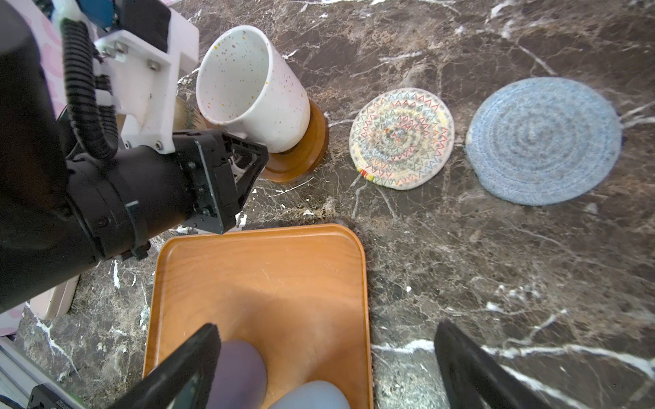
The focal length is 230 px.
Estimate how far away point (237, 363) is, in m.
0.23
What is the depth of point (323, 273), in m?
0.25
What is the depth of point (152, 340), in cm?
31.6
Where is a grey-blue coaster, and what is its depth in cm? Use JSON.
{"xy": [544, 130], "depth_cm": 19.6}
